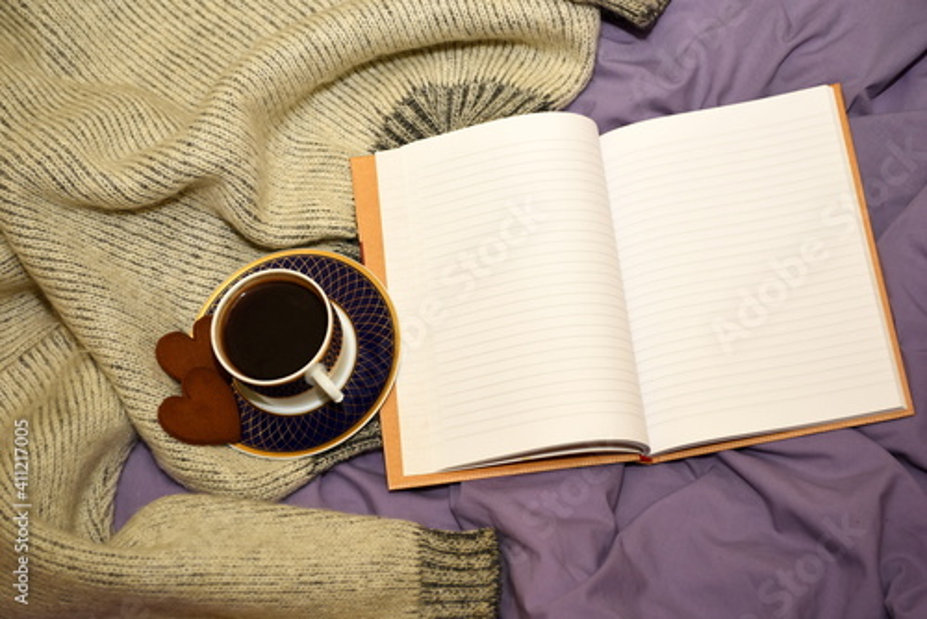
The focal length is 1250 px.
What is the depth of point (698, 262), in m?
0.825
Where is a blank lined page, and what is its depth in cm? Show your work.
Position in the image: (748, 269)
Edges: (714, 110), (781, 425)
Size in pixels = √((781 - 714)² + (425 - 110)²) = 322 px
Actual size ≈ 21.2 cm
Depth = focal length · actual size / size in pixels = 1250 · 21.2 / 322 = 82.3 cm
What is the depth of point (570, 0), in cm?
86.3
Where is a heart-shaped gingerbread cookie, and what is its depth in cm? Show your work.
Position in the image: (203, 410)
Edges: (162, 403), (240, 419)
Size in pixels = √((240 - 162)² + (419 - 403)²) = 80 px
Actual size ≈ 5.1 cm
Depth = focal length · actual size / size in pixels = 1250 · 5.1 / 80 = 79.7 cm
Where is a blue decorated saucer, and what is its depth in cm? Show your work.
Position in the image: (362, 377)
Edges: (301, 454), (353, 260)
Size in pixels = √((353 - 301)² + (454 - 260)²) = 201 px
Actual size ≈ 13.2 cm
Depth = focal length · actual size / size in pixels = 1250 · 13.2 / 201 = 82.1 cm
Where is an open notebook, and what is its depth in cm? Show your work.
Position in the image: (625, 288)
Edges: (397, 310), (876, 265)
Size in pixels = √((876 - 397)² + (310 - 265)²) = 481 px
Actual size ≈ 31.4 cm
Depth = focal length · actual size / size in pixels = 1250 · 31.4 / 481 = 81.6 cm
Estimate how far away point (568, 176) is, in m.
0.815
